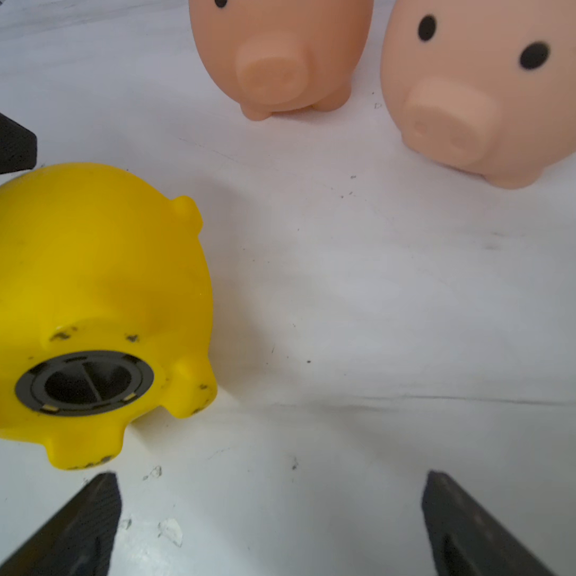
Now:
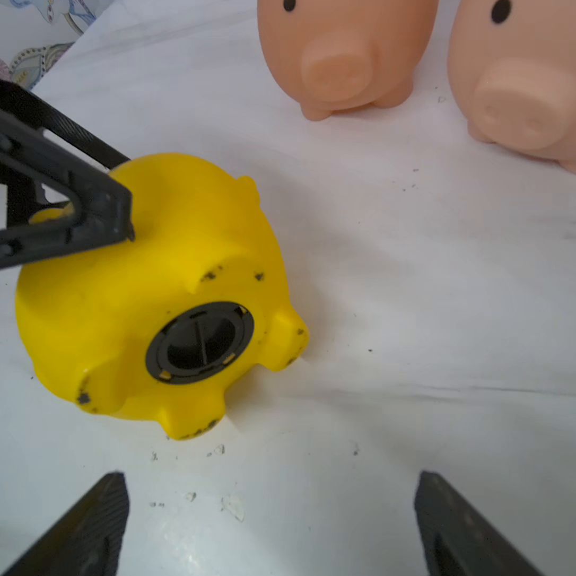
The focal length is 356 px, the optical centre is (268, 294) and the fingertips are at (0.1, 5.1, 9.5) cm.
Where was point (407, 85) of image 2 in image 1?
[345, 89]
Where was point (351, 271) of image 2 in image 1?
[286, 283]
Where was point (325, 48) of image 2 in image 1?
[259, 49]
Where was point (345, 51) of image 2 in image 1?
[279, 55]
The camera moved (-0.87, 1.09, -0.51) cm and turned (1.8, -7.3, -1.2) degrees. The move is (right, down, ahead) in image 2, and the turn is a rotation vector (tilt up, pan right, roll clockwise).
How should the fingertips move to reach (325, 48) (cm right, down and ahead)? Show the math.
Match in image 1: (259, 49)
Lens distortion: small
Corrected for the turn = (259, 49) rotated by (-1.8, 7.3, 1.2) degrees = (309, 64)
Parallax in x = 309 − 325 = -16 px
Pixels from centre = 309 − 268 = 41 px
Depth = (focal length × move right − pixels from centre × move ahead) / parallax = (356 × (-0.87) − 41 × (-0.51)) / (-16) = (-309.72 − (-20.91)) / (-16) = -288.81 / (-16) = 18.1 cm
Right of the camera ≈ 2.9 cm
Down from the camera ≈ -11.7 cm
From the fingertips = (right, down, depth) − fingertips = (2.9, -11.7, 18.1) − (0.1, 5.1, 9.5) = (2.8, -16.8, 8.6) cm
Would the fingertips close on that exact spot? no
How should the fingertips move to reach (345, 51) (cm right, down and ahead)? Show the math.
Match in image 1: (279, 55)
Lens distortion: small, but non-square pixels can throw off triangulation
Depth ≈ 17.2 cm
Right of the camera ≈ 3.7 cm
Down from the camera ≈ -10.9 cm
From the fingertips = (right, down, depth) − fingertips = (3.7, -10.9, 17.2) − (0.1, 5.1, 9.5) = (3.6, -16.0, 7.7) cm
Would the fingertips close on that exact spot? no
